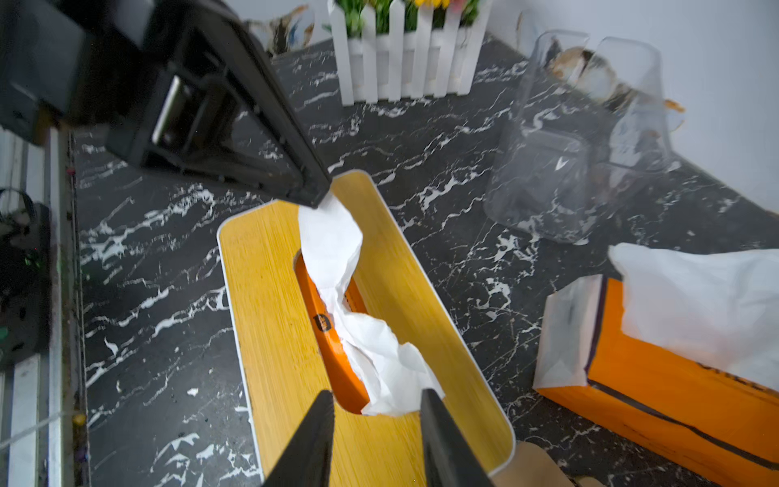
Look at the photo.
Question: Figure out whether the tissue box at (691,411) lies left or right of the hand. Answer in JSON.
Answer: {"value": "right"}

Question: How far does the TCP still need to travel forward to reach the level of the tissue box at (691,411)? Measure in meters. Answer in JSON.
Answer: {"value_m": 0.04}

